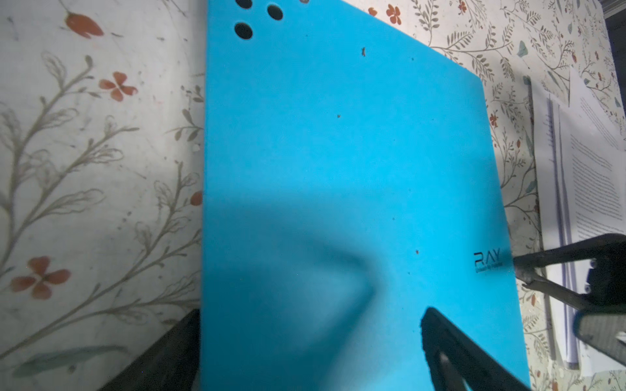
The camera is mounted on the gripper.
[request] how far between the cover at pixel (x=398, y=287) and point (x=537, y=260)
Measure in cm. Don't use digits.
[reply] Fourteen centimetres.
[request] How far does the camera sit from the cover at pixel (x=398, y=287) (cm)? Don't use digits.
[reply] Twelve centimetres.
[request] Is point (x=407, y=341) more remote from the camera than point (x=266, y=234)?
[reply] Yep.
